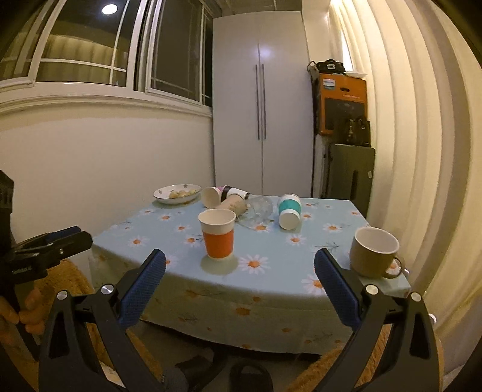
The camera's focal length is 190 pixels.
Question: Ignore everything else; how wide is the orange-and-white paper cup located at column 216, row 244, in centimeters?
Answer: 5.8 cm

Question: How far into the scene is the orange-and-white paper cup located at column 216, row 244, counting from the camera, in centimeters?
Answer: 34.1 cm

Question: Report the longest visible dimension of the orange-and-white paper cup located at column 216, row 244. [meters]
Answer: 0.103 m

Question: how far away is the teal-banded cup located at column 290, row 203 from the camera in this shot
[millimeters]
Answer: 489 mm

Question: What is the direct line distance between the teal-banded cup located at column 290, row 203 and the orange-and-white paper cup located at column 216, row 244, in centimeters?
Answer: 24.5 cm

